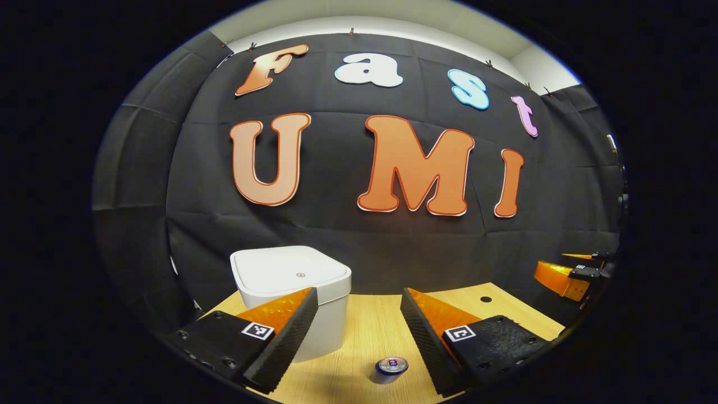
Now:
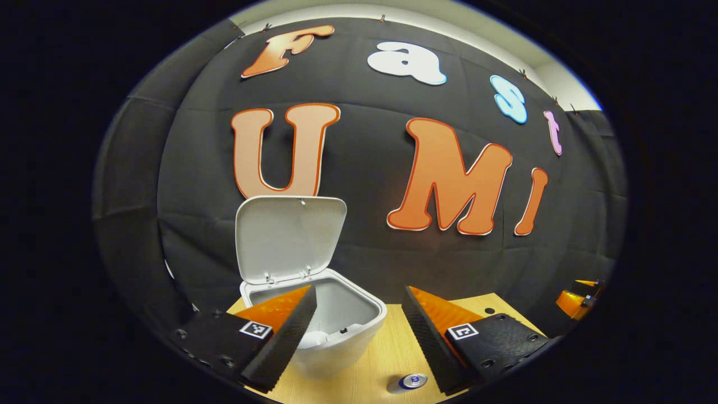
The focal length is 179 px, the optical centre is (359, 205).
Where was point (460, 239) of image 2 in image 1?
[434, 221]
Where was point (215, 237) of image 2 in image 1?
[216, 232]
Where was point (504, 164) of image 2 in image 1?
[466, 146]
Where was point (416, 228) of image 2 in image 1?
[386, 210]
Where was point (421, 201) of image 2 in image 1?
[386, 184]
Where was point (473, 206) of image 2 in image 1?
[439, 187]
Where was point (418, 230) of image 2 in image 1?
[388, 212]
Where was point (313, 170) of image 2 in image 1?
[294, 166]
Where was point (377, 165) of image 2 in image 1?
[345, 157]
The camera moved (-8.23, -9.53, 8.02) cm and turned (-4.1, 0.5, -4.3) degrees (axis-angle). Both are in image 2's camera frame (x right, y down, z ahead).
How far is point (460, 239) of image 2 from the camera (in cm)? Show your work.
Match in image 1: (434, 221)
Lens distortion: too large to triangulate
Depth ≈ 53.1 cm
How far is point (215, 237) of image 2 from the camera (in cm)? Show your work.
Match in image 1: (216, 232)
Lens distortion: too large to triangulate
Depth ≈ 48.8 cm
